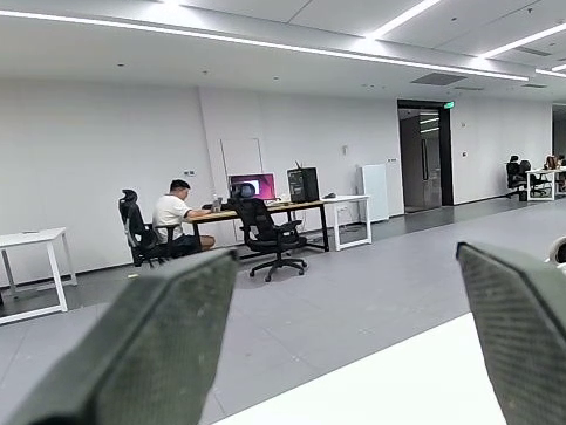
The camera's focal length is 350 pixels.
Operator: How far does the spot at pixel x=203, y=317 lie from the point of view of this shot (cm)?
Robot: around 8.1 centimetres
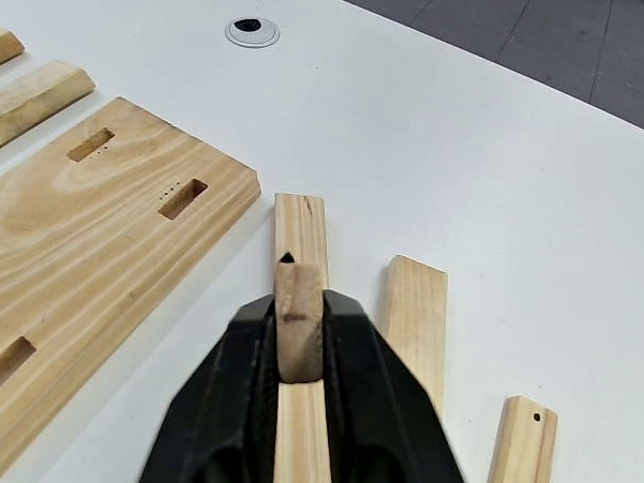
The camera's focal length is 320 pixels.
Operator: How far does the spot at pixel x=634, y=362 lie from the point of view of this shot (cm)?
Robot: around 21.9 centimetres
